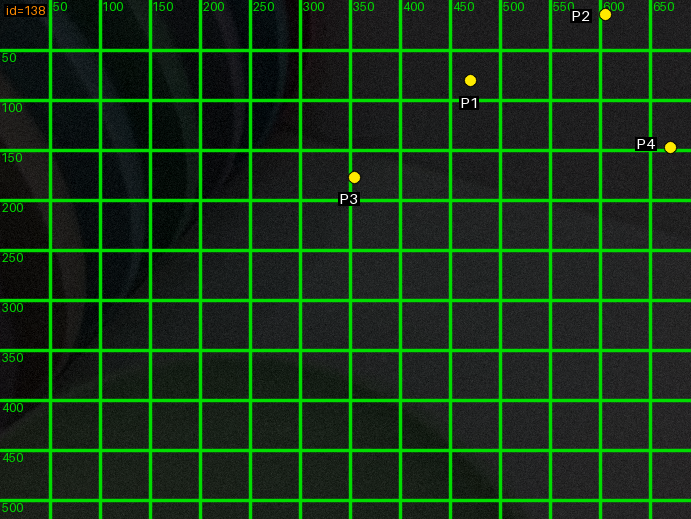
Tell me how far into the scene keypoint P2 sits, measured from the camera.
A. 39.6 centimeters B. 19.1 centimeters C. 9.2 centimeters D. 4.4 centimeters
A
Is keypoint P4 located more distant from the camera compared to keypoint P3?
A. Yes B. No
B
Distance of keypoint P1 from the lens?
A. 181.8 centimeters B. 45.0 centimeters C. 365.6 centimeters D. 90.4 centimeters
B
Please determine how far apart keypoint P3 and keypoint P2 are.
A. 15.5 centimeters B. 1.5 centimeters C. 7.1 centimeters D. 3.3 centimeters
A
